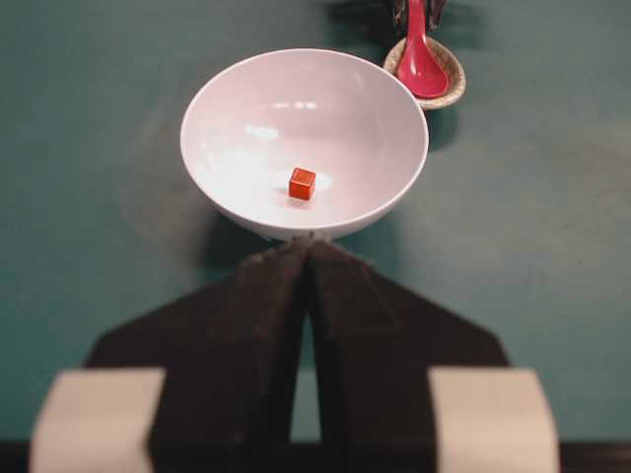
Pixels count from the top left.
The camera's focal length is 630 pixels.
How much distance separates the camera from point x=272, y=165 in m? 0.438
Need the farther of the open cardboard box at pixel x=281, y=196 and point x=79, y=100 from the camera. not in view
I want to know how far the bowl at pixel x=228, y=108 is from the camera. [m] 0.419
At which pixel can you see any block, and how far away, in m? x=301, y=183, 0.409m
